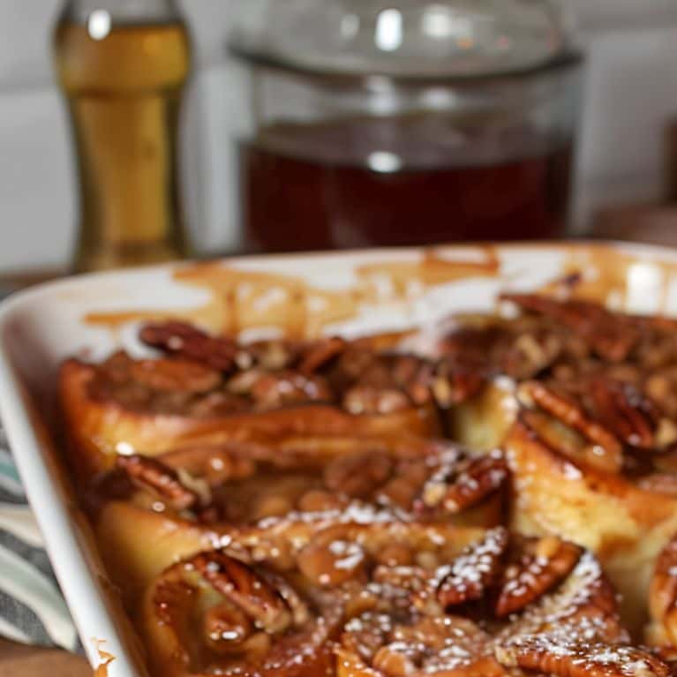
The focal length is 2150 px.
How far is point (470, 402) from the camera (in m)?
0.767
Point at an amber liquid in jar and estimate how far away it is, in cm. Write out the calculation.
Position in the image: (399, 185)
Endpoints: (244, 189), (567, 182)
Span in the image = √((567 − 244)² + (189 − 182)²) = 323 px
Actual span ≈ 13.1 cm
Depth = focal length × actual span / span in the image = 2150 × 13.1 / 323 = 87.2 cm
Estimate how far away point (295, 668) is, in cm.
62.6
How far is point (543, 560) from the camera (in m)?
0.662
